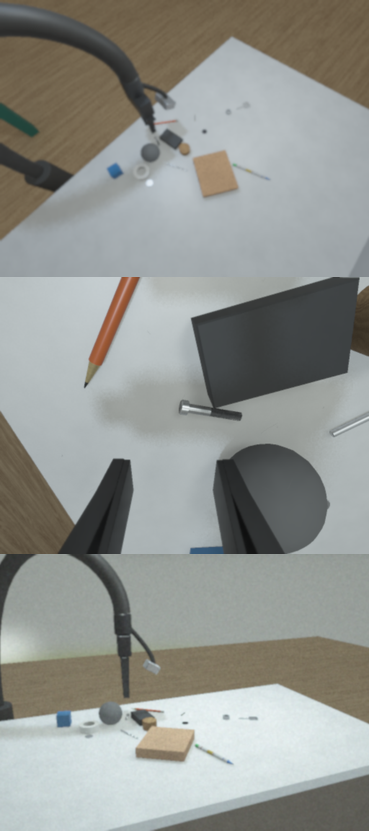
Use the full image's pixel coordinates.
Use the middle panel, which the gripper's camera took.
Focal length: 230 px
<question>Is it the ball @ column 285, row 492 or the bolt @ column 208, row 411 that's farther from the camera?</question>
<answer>the bolt</answer>
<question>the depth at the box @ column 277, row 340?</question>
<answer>roughly 11.3 cm</answer>
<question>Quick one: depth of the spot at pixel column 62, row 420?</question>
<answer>roughly 14.6 cm</answer>
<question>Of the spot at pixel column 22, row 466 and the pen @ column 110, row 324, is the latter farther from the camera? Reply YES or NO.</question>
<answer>NO</answer>
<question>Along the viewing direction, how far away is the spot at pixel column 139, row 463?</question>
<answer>roughly 17.0 cm</answer>
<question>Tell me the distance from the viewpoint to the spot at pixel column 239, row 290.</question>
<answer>roughly 11.8 cm</answer>
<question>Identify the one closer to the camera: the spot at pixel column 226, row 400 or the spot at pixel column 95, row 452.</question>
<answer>the spot at pixel column 226, row 400</answer>
